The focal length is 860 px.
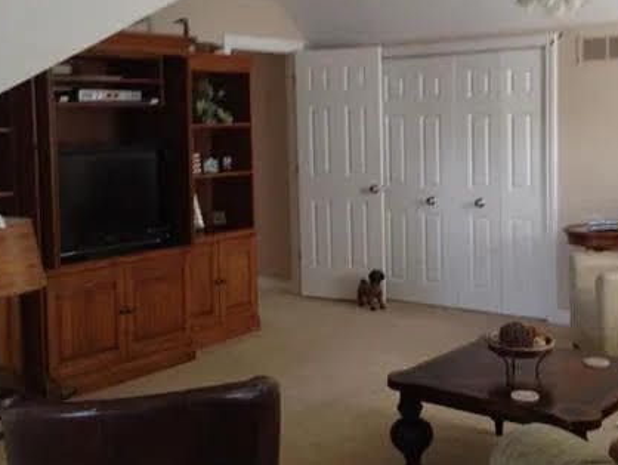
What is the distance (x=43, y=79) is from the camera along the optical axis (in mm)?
4432

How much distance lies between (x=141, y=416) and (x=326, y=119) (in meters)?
4.95

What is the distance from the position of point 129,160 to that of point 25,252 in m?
2.18

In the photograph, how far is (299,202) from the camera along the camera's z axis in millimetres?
7082

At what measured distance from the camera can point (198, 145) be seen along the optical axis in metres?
5.91

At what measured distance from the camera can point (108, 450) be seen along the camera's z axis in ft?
6.71

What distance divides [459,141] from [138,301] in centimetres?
270

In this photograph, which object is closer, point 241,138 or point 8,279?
point 8,279

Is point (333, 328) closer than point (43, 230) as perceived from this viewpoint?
No

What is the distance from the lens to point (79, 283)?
182 inches

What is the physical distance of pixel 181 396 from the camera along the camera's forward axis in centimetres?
209

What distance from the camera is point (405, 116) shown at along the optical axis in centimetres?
657

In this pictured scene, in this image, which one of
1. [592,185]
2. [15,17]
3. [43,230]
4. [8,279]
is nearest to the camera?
[15,17]

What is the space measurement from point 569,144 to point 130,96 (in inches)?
116

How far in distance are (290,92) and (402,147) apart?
1115 millimetres

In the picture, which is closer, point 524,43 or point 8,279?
point 8,279

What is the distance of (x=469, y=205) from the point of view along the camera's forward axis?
6321 mm

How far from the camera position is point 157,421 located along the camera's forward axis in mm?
2066

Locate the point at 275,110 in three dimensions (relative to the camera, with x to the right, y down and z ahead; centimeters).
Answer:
(-29, -106, 744)

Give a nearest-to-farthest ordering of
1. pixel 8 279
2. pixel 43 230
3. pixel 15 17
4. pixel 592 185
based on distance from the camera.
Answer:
pixel 15 17
pixel 8 279
pixel 43 230
pixel 592 185

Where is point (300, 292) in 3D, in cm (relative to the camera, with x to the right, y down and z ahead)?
(-6, 49, 713)

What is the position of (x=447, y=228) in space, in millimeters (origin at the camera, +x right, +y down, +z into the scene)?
(1050, -28, 6472)

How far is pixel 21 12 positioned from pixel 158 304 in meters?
3.08
